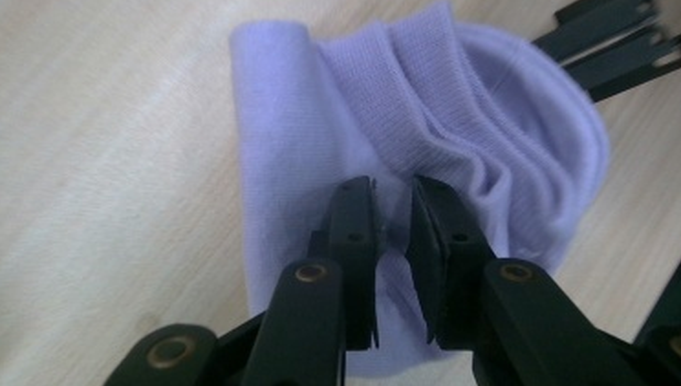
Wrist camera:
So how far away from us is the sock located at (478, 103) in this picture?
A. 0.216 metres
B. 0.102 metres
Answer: B
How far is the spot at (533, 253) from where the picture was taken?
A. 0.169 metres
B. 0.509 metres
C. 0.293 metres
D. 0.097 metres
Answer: D
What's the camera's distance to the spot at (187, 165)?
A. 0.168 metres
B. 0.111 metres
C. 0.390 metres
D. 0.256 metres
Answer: B
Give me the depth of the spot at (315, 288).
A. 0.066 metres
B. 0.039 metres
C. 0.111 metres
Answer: A
